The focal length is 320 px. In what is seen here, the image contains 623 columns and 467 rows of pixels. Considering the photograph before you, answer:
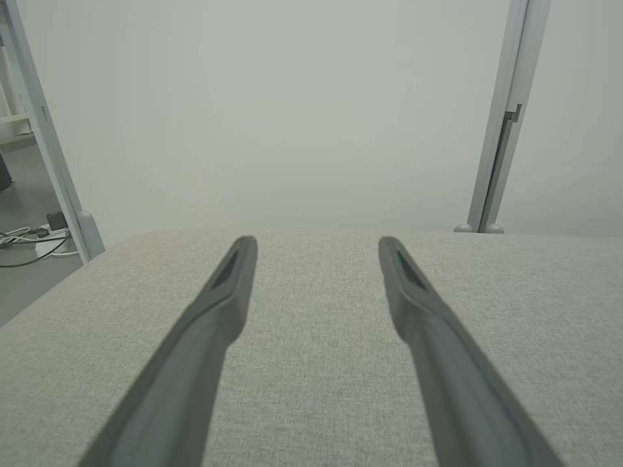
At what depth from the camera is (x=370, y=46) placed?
1.914 ft

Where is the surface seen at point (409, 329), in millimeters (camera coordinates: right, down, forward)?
(24, 23, 77)

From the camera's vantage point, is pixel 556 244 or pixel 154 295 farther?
pixel 556 244

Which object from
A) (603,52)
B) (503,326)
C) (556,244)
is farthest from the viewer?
(603,52)

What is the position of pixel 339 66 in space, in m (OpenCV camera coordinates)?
(0.055, -0.328, 0.608)

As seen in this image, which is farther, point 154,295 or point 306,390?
point 154,295

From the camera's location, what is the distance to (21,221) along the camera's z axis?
1.388 m

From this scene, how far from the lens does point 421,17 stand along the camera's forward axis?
54.8 cm

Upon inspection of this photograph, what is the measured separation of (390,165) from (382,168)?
19 mm

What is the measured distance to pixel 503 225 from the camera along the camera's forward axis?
71.9 centimetres

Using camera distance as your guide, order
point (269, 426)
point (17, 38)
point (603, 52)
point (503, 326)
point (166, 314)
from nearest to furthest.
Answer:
point (269, 426) < point (503, 326) < point (166, 314) < point (603, 52) < point (17, 38)

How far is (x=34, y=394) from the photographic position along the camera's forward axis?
9.45 inches

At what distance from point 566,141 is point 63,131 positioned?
1.137m

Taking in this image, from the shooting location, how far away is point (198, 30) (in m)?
0.616

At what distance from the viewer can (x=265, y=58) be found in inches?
24.49

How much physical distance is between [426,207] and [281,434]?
618mm

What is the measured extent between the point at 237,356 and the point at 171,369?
0.675 ft

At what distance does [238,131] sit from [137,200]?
348 mm

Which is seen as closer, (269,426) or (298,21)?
(269,426)

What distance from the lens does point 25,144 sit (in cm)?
249.8

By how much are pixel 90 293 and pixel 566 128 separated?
0.838 metres

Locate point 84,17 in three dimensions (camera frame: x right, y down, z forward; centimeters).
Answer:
(-46.3, -44.2, 63.2)

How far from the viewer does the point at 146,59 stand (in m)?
0.659
